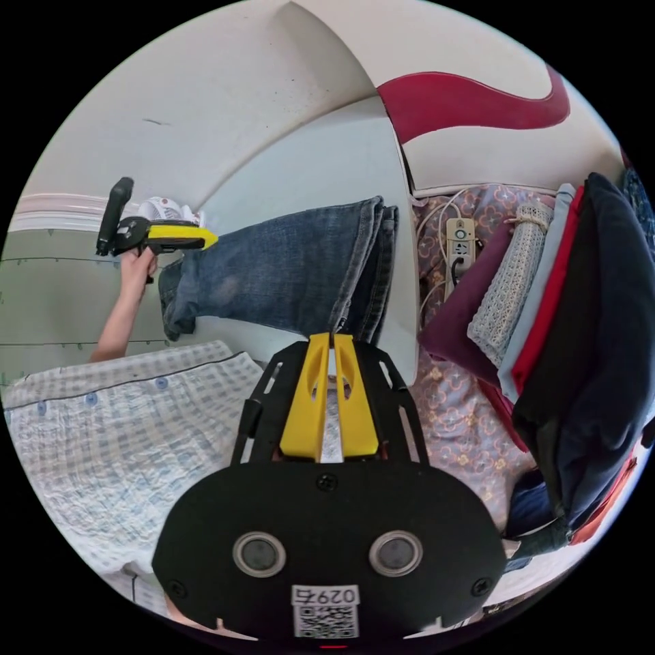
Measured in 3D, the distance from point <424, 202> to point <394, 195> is thirty-seven centimetres.
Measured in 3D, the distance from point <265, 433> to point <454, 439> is sixty-four centimetres.
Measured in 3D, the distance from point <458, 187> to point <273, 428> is seventy-four centimetres.
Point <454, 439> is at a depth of forty-six centimetres.
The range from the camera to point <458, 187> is forty-one centimetres.
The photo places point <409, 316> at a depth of twenty-six centimetres.
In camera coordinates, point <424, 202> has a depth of fifty centimetres.
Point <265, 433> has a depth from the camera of six centimetres.
